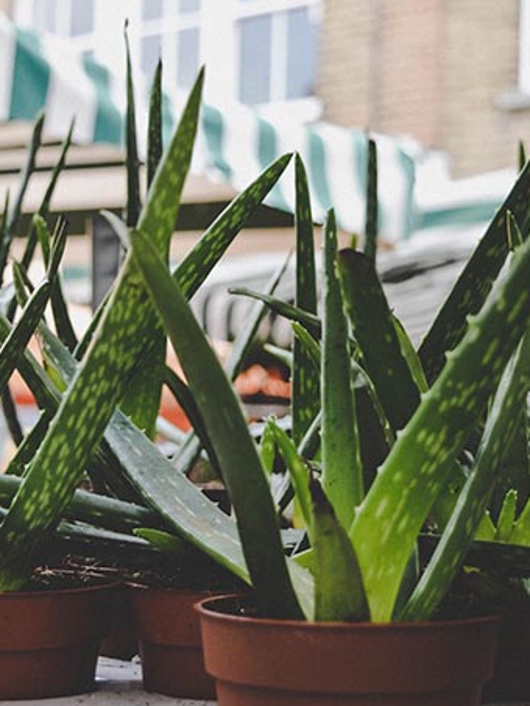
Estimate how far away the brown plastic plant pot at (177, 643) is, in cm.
61.7
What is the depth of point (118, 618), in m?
0.737
